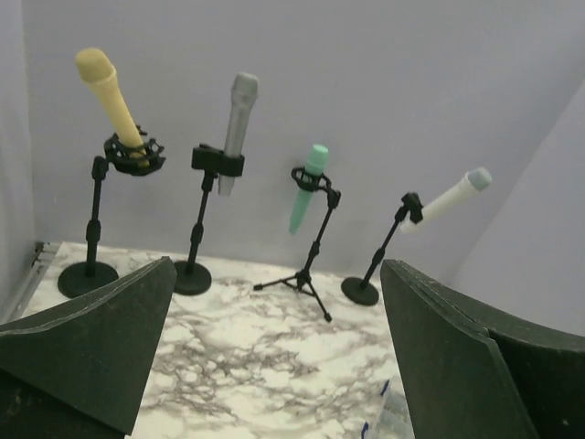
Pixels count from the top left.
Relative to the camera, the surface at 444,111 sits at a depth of 0.864 metres.
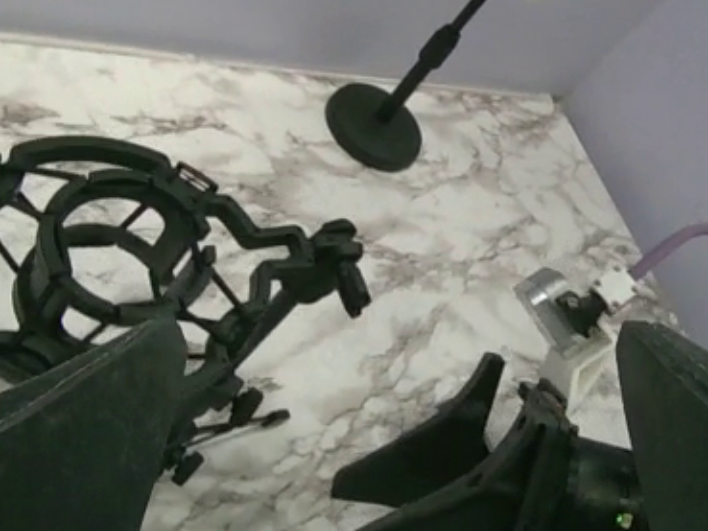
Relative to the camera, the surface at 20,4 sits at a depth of 0.622 metres.
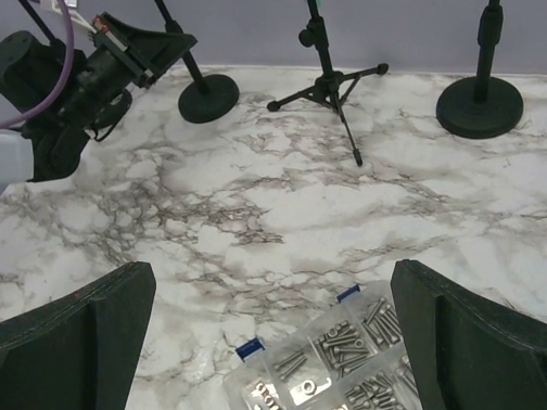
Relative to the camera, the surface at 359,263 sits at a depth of 0.498 metres.
